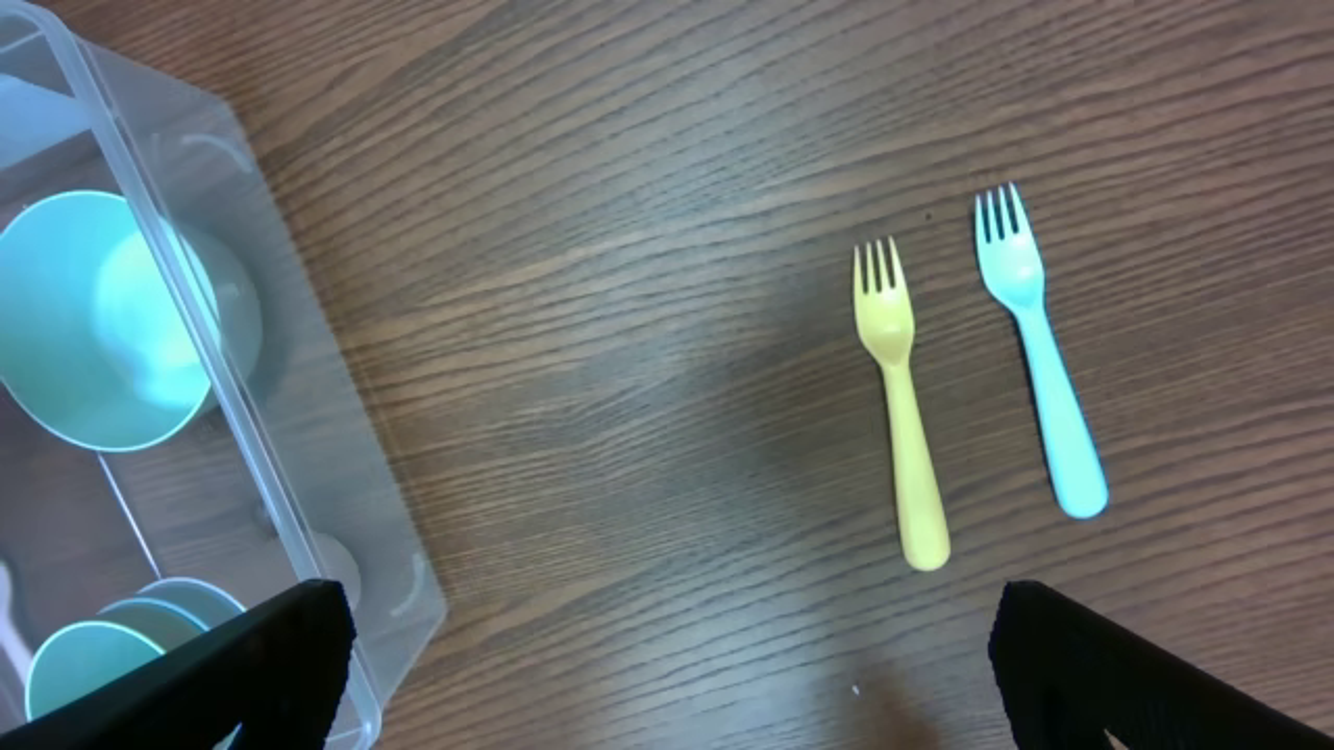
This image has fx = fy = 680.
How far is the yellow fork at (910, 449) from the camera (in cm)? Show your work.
Actual span: about 15.7 cm
Edge pixels: (869, 244), (934, 567)
Span in the image = sqrt((934 - 869)^2 + (567 - 244)^2) = 329 px
Distance from the camera = focal length * actual span / span in the image = 680 * 15.7 / 329 = 32.4 cm
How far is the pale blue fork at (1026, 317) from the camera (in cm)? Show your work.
Actual span: about 15.7 cm
Edge pixels: (988, 190), (1086, 517)
Span in the image = sqrt((1086 - 988)^2 + (517 - 190)^2) = 341 px
Distance from the camera = focal length * actual span / span in the image = 680 * 15.7 / 341 = 31.3 cm
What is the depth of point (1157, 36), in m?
0.285
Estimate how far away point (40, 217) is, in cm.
30.5
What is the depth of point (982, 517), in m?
0.325
